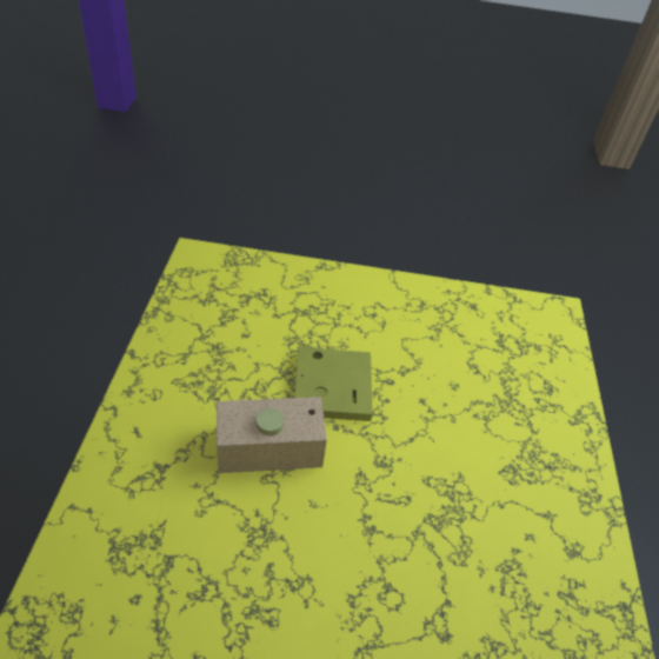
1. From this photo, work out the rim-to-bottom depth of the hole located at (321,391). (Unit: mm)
5 millimetres.
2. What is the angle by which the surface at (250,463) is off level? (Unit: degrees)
90 deg.
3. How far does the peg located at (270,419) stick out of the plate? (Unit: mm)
14 millimetres.
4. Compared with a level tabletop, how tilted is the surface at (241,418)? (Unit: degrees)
0 deg.
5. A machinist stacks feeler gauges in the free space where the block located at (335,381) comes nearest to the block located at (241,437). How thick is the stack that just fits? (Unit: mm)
15 millimetres.
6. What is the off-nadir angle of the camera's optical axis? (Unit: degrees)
44 deg.
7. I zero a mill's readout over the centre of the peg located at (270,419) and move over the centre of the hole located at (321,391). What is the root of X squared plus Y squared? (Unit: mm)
137 millimetres.
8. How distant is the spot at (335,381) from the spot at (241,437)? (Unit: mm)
222 millimetres.
